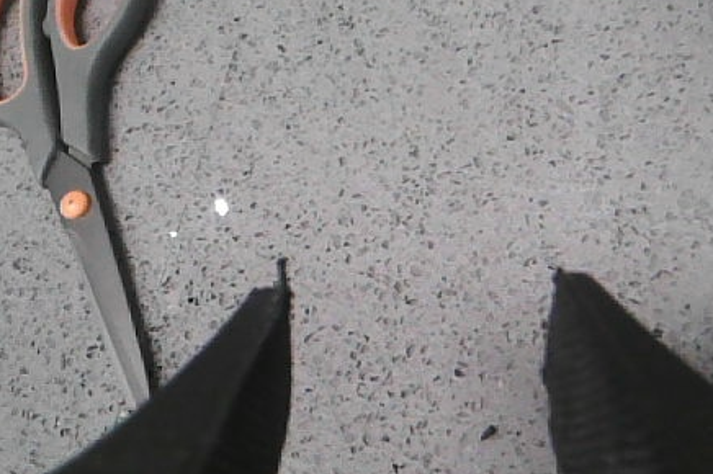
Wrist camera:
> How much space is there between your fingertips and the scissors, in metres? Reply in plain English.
0.225 m away.
